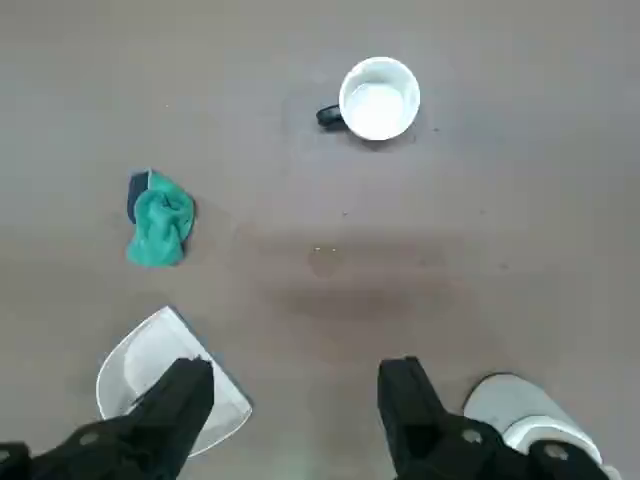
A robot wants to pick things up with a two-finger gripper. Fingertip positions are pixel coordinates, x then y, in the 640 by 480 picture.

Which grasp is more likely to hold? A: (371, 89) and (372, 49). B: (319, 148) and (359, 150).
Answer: A

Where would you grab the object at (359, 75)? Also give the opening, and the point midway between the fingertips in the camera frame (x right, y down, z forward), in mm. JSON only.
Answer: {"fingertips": [[386, 109], [430, 115]], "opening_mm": 57, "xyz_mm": [110, -170, 498]}

